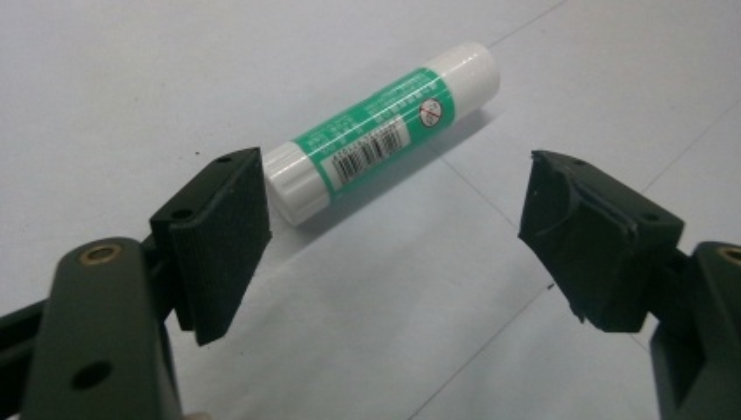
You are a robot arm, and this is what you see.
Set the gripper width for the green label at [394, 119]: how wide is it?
0.8 inches
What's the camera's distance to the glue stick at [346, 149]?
4.9 inches
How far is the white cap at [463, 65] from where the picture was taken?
5.6 inches
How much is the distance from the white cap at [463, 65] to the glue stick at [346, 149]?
2.3 inches
